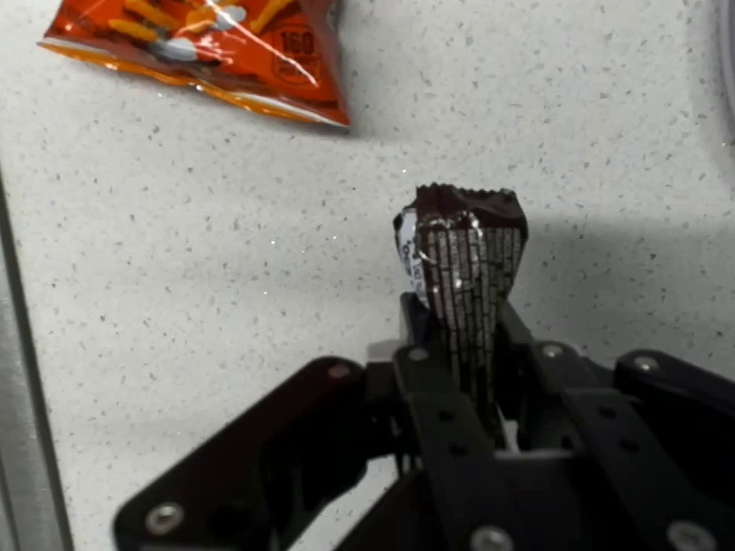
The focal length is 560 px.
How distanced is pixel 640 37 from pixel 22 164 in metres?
0.265

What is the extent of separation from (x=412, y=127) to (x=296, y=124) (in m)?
0.049

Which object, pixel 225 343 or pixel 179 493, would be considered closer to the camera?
pixel 179 493

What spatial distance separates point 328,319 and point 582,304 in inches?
4.56

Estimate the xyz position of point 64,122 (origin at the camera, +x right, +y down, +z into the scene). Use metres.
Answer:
(-0.132, -0.067, 0.239)

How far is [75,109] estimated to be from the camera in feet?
0.778

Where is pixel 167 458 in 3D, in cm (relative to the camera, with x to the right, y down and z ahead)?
(-10.6, 9.7, 29.3)

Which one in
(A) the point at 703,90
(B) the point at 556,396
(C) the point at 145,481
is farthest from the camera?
(C) the point at 145,481

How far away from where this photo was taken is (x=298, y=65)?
188mm

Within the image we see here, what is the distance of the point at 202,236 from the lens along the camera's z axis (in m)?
0.253

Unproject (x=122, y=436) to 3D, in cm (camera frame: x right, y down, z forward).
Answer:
(-12.8, 8.4, 29.0)

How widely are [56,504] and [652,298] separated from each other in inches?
12.70

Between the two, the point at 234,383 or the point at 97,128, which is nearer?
the point at 97,128

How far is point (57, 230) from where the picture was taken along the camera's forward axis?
0.837 feet

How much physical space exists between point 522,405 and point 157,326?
193 millimetres

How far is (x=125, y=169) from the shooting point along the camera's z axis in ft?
0.802

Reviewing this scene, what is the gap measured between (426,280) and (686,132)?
151mm

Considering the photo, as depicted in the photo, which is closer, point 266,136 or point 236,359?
point 266,136

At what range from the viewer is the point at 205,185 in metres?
0.245

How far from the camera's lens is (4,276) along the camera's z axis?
263 millimetres

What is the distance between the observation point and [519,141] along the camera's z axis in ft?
0.766

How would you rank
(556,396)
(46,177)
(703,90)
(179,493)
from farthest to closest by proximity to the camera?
(46,177) → (703,90) → (556,396) → (179,493)

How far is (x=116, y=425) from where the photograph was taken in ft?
0.944
